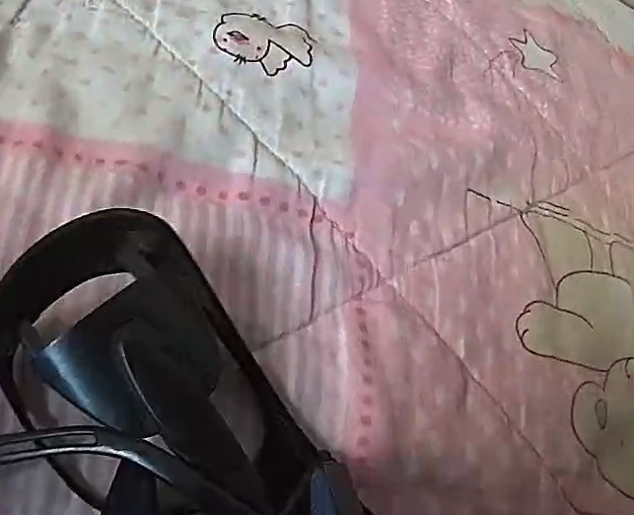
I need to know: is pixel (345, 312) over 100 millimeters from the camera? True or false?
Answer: True.
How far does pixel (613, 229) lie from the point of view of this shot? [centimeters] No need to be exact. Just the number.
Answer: 23
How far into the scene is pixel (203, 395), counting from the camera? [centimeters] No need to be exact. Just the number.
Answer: 11
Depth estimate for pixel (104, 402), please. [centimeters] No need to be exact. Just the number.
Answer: 11
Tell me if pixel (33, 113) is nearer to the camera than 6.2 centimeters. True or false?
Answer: False.
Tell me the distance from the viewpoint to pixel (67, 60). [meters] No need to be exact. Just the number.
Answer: 0.16
